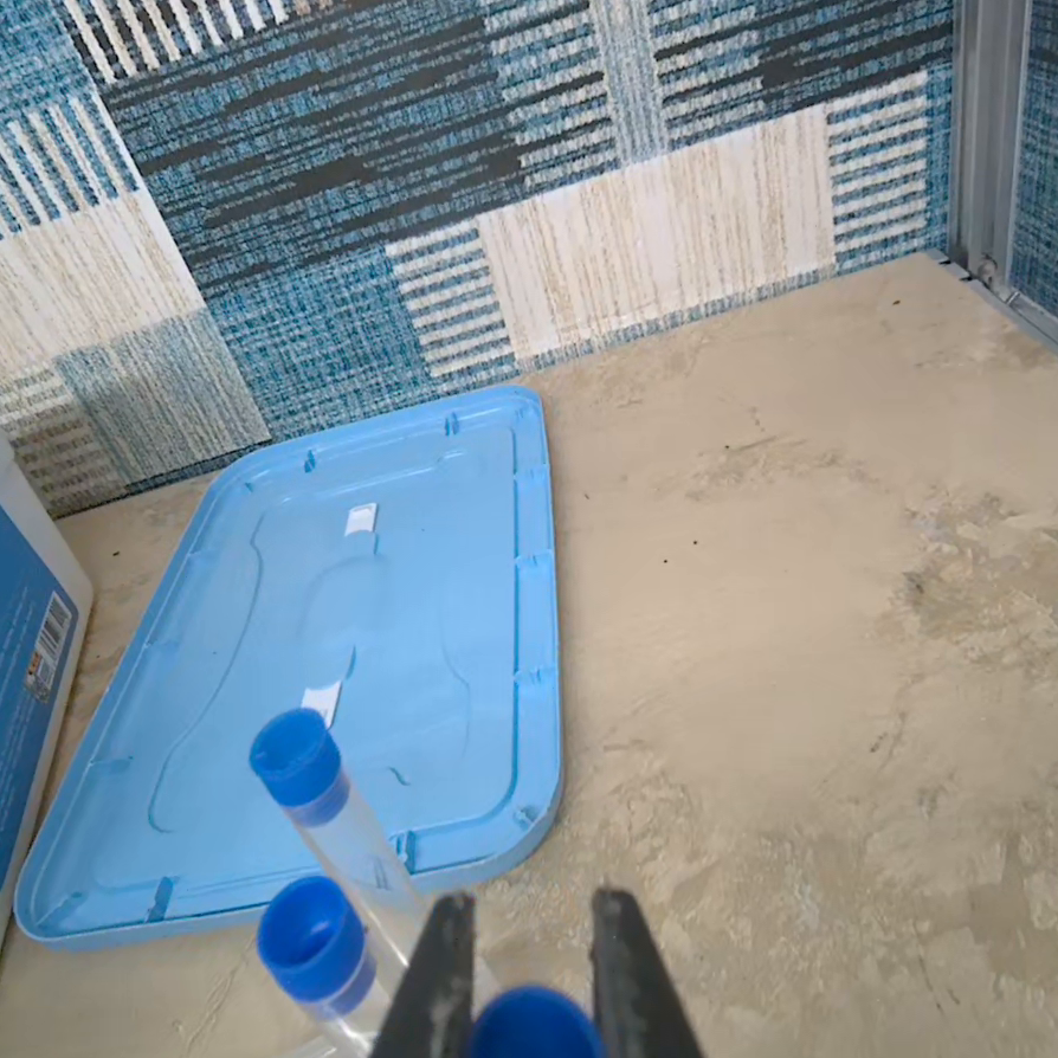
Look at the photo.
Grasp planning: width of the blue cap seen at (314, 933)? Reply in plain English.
I'd say 1.7 centimeters.

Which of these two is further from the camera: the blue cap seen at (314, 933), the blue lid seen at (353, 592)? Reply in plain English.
I'd go with the blue lid.

